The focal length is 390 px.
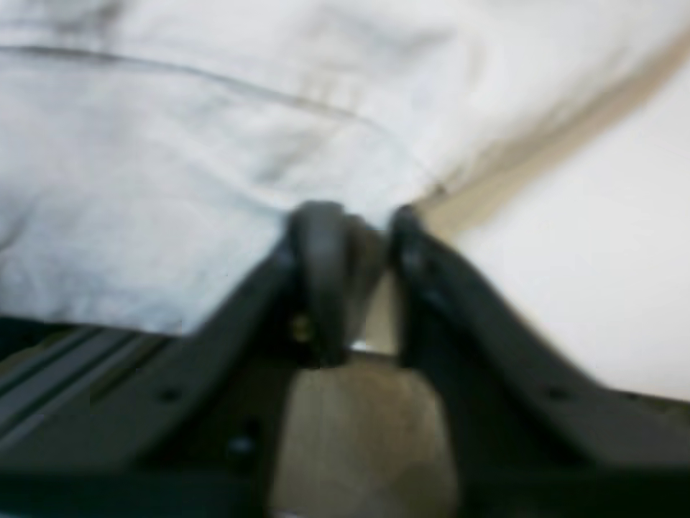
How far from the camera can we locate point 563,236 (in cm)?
10.3

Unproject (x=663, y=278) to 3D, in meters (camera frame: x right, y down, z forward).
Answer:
(0.086, 0.005, 0.101)

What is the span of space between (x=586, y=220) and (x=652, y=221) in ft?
0.054

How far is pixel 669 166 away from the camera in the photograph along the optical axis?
0.092 m

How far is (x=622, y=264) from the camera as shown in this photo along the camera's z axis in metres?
0.102

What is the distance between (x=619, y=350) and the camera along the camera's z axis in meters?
0.110

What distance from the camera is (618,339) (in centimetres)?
10.9

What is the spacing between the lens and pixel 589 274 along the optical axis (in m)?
0.104

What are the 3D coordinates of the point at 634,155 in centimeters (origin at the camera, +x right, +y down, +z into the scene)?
(7.2, -2.6, 9.3)

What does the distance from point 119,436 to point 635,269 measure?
0.120m

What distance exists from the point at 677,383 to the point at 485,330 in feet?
0.288

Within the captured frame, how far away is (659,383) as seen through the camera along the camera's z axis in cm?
11.1

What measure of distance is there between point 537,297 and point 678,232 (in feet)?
0.126

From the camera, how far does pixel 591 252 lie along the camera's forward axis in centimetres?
10.2

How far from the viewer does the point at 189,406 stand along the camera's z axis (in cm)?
5.6

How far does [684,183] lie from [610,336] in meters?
0.045

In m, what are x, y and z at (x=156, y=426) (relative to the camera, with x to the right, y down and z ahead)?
(-0.024, 0.022, 0.052)
